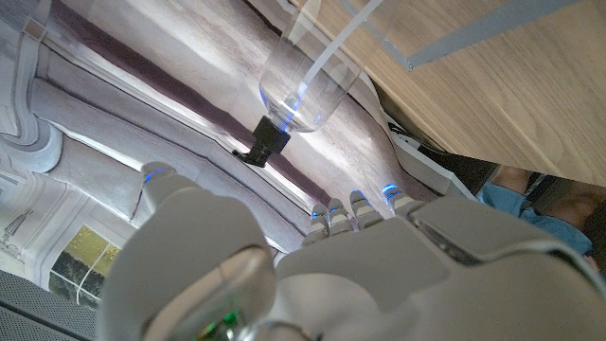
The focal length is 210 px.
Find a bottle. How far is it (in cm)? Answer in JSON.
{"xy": [310, 72], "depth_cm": 16.3}
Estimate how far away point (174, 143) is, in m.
0.432
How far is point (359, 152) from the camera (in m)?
0.402
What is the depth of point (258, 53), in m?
0.341
